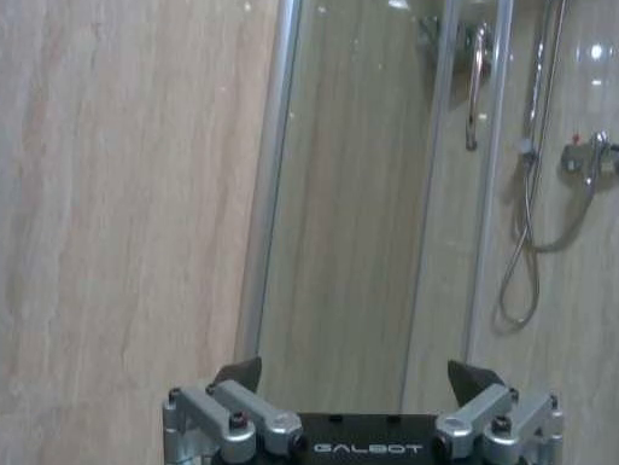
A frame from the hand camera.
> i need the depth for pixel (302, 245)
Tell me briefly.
The range from the camera to pixel (302, 245) is 0.814 m.
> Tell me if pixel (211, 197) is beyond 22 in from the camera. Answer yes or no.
Yes
